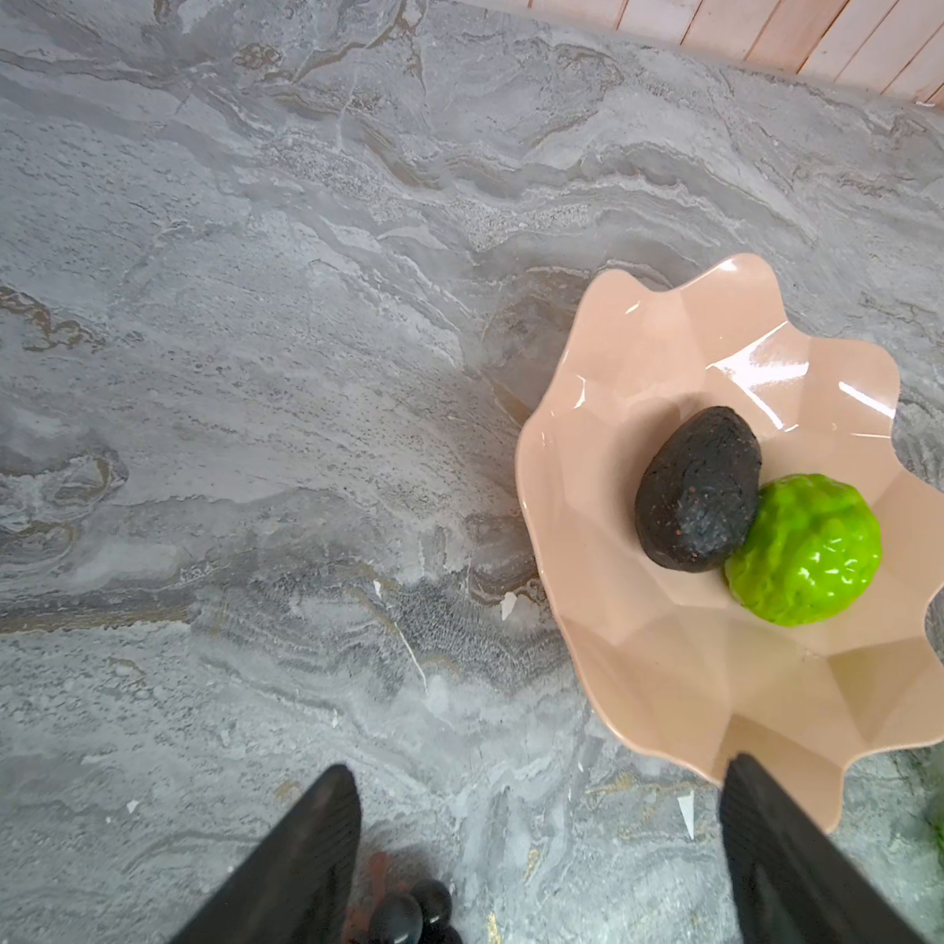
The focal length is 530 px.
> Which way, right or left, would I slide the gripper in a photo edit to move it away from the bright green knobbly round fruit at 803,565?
left
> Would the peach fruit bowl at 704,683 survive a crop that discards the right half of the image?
no
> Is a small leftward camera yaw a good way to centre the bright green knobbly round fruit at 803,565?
no
